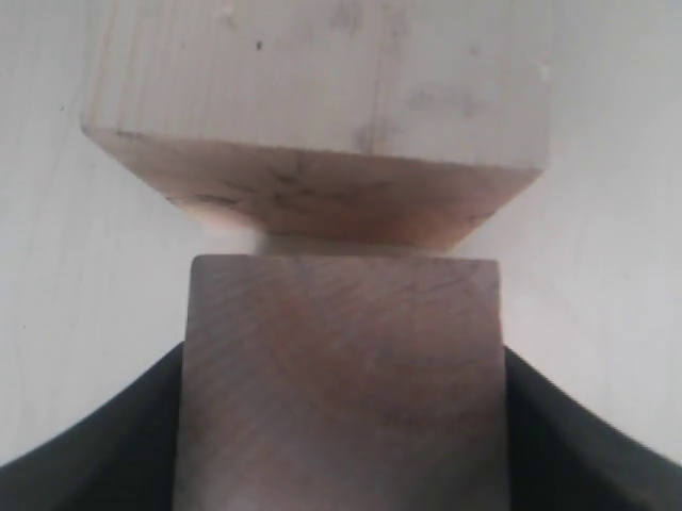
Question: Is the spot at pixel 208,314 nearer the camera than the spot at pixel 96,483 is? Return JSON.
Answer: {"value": false}

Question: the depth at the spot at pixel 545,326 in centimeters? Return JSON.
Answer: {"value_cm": 15.8}

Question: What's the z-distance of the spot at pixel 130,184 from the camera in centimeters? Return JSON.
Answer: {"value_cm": 17.0}

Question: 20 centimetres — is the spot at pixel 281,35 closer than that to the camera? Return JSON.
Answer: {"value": true}

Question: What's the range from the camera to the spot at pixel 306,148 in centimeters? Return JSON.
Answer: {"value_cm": 8.2}

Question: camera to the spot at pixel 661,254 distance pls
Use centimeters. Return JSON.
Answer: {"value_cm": 16.1}

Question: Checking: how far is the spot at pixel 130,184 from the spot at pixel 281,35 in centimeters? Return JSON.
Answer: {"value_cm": 10.4}

